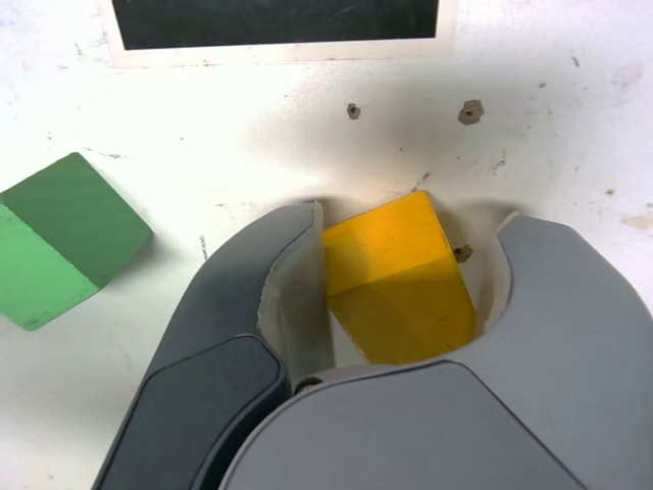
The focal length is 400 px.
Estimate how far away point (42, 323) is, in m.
0.14
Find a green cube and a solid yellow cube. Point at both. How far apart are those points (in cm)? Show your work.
Green cube: at (71, 232), depth ~ 12.9 cm
Solid yellow cube: at (398, 296), depth ~ 12.3 cm
Gap across the image ~ 10.7 cm
Depth gap = 12.9 - 12.3 = 0.6 cm
Distance = sqrt(gap across the image**2 + depth gap**2) = sqrt(10.7**2 + 0.6**2) = 10.7 cm
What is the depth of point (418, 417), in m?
0.06
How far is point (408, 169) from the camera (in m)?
0.14
